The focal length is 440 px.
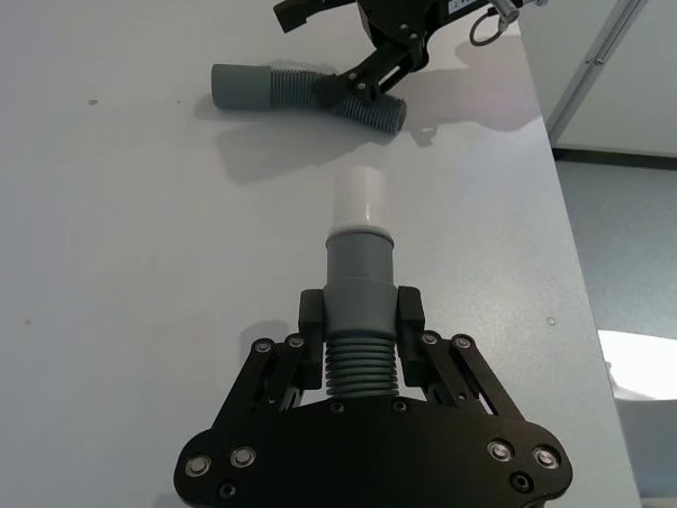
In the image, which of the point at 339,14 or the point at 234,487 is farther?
the point at 339,14

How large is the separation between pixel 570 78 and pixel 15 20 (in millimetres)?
1060

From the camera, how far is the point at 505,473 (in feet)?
0.312

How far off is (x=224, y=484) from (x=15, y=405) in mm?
122

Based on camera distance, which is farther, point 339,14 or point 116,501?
point 339,14

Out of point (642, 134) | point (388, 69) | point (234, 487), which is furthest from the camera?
point (642, 134)

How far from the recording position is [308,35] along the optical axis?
0.355 m

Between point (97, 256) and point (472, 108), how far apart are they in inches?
10.72

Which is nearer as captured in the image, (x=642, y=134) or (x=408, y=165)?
(x=408, y=165)

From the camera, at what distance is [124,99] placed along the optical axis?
28.6cm

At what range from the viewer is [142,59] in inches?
12.35

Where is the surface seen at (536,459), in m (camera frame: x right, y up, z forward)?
(0.046, -0.047, 0.101)

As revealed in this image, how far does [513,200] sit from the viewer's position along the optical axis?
292mm

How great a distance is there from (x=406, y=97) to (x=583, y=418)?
0.787 ft

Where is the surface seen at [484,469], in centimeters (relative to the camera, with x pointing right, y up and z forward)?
(3.2, -4.7, 9.6)

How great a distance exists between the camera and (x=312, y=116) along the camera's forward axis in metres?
0.304

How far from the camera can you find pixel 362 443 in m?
0.103

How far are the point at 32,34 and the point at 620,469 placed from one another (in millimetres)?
448

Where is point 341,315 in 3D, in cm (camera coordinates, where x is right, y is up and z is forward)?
(0.1, -2.2, 15.7)

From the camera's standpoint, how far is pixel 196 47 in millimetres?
330

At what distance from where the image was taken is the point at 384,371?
151mm

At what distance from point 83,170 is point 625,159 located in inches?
56.12

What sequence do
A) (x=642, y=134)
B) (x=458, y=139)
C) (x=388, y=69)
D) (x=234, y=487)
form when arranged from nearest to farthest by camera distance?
(x=234, y=487)
(x=388, y=69)
(x=458, y=139)
(x=642, y=134)
